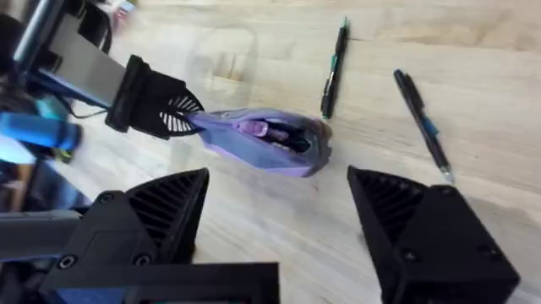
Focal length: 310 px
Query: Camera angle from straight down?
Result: approximately 37°
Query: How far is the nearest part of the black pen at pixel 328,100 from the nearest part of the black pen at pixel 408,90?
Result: approximately 7.7 cm
